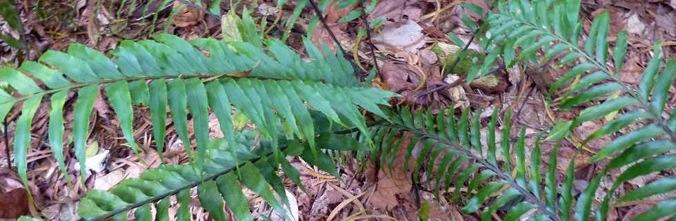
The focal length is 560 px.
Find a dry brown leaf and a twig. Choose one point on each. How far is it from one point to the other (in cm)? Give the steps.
Dry brown leaf: at (392, 182), depth: about 57.6 cm
Twig: at (456, 82), depth: about 61.6 cm
Offset across the image: about 12.7 cm
Depth offset = 61.6 - 57.6 = 4.0 cm
Total distance = sqrt(offset across the image^2 + depth offset^2) = sqrt(12.7^2 + 4.0^2) = 13.3 cm
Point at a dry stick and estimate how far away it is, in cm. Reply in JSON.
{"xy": [7, 143], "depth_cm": 56.5}
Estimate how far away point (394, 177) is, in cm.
57.7
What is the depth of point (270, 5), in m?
0.75
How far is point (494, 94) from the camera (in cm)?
64.4
